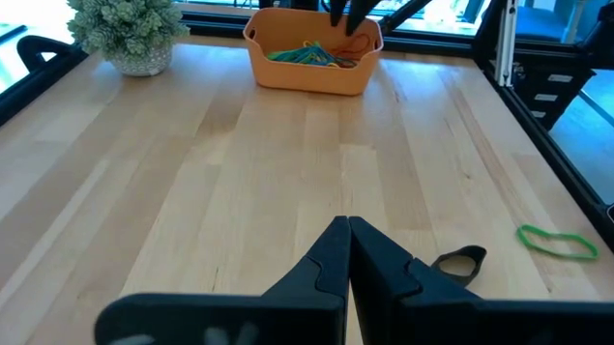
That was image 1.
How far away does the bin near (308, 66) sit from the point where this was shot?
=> Approx. 45.5 cm.
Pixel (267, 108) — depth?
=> Approx. 45.8 cm.
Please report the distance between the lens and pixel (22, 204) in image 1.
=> Approx. 31.2 cm.
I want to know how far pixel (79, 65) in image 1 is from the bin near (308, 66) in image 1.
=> Approx. 38.0 cm.
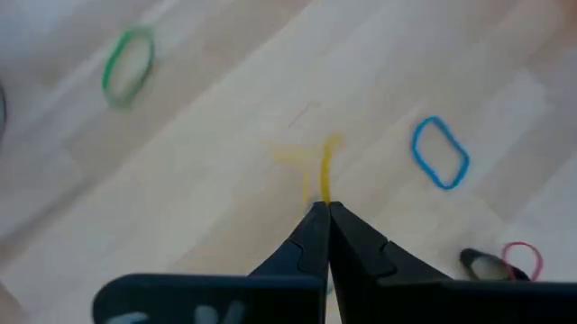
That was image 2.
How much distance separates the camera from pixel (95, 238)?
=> Approx. 24.8 cm.
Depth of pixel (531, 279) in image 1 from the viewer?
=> Approx. 28.8 cm.
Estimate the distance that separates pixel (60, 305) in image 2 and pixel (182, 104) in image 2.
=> Approx. 19.7 cm.
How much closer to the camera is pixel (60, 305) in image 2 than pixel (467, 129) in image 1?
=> 21.1 cm.
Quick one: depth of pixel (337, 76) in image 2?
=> Approx. 27.4 cm.
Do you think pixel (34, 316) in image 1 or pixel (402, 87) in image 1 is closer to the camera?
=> Pixel (34, 316) in image 1.
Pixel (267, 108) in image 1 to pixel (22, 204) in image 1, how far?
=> Approx. 29.7 cm.
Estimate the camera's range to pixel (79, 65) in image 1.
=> Approx. 51.3 cm.
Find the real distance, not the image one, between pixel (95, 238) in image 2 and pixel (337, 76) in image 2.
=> Approx. 25.8 cm.
